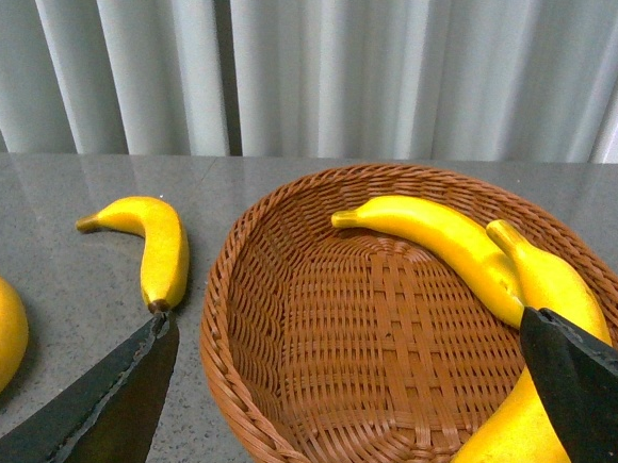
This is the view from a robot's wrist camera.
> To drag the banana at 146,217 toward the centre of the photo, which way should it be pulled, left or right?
right
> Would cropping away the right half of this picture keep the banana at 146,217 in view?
yes
